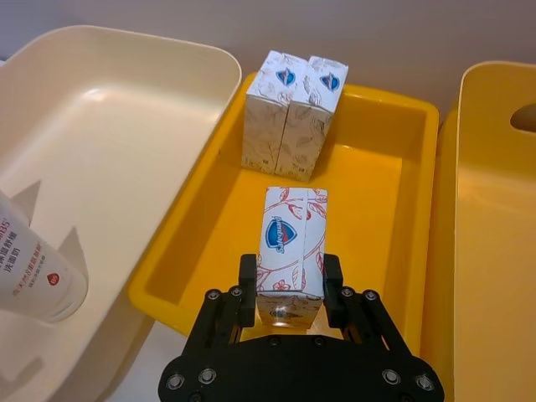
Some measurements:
Query: length the small cream carton please
(Unit: meters)
Result: 0.078 m
Query: Set the gripper width for the small cream carton: how wide is it in meters?
Result: 0.032 m
Query: Which is closer to where the photo was taken from, the small yellow tray or the small cream carton?
Result: the small cream carton
